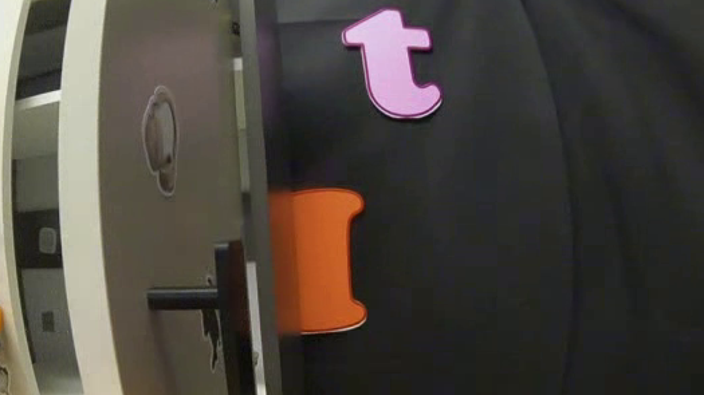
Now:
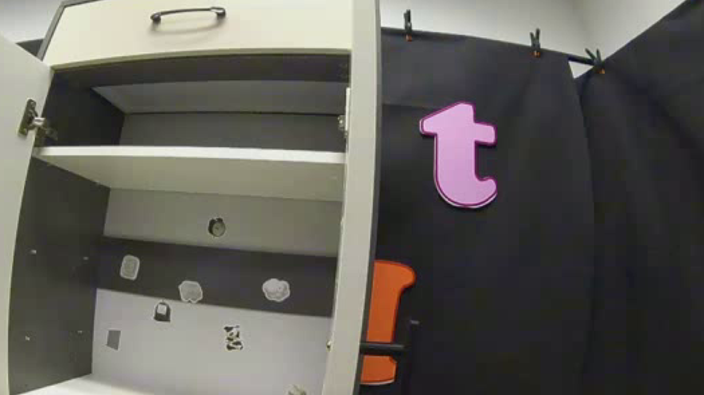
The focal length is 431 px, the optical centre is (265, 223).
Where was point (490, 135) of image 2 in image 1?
[423, 40]
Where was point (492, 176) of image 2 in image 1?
[434, 82]
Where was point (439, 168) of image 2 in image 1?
[370, 79]
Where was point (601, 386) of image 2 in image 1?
[599, 305]
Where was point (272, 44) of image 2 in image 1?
out of view
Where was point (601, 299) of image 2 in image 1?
[582, 207]
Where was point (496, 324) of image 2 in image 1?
[466, 247]
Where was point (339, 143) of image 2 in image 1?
[242, 66]
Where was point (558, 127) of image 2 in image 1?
[500, 27]
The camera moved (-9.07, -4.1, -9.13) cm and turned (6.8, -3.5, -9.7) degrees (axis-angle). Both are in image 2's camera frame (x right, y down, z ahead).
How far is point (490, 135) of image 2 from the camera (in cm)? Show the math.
Match in image 1: (423, 40)
Lens distortion: too large to triangulate
Depth ≈ 92.9 cm
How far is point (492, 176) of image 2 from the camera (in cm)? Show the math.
Match in image 1: (434, 82)
Lens distortion: too large to triangulate
Depth ≈ 90.4 cm
